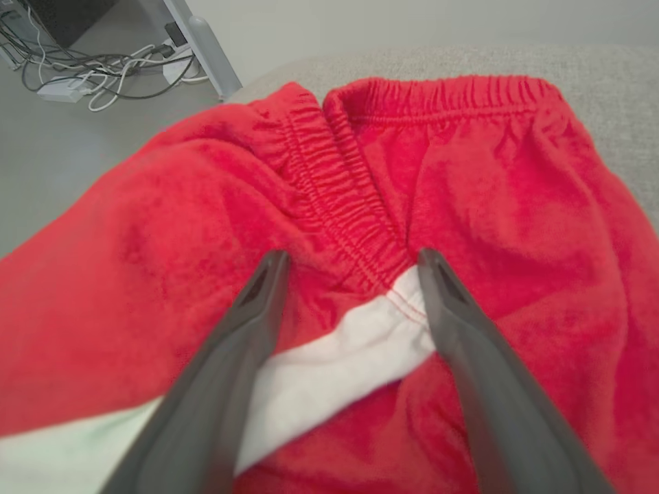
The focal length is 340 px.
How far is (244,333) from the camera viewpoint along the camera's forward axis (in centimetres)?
7.7

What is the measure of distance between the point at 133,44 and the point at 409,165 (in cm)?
142.0

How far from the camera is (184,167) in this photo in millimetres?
109

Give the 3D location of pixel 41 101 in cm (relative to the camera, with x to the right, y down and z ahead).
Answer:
(-99.6, -50.6, 120.4)

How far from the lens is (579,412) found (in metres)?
0.065

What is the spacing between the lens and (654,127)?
10.3cm

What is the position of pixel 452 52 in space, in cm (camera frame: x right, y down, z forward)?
(6.7, -10.7, 17.3)

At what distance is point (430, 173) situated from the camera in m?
0.103

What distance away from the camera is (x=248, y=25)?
552mm

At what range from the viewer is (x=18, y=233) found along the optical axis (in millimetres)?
864

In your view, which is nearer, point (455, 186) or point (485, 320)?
point (485, 320)

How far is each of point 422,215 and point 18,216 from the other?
114.7 centimetres

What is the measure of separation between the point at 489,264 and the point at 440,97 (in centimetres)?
6.3

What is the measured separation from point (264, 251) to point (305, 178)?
0.028 metres

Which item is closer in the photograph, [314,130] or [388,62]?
[314,130]

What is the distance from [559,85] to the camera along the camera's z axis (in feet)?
0.423

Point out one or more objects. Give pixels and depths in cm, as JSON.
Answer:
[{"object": "garment", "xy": [508, 206], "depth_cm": 8.9}, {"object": "gathered elastic waistband", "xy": [336, 199], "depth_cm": 10.9}]
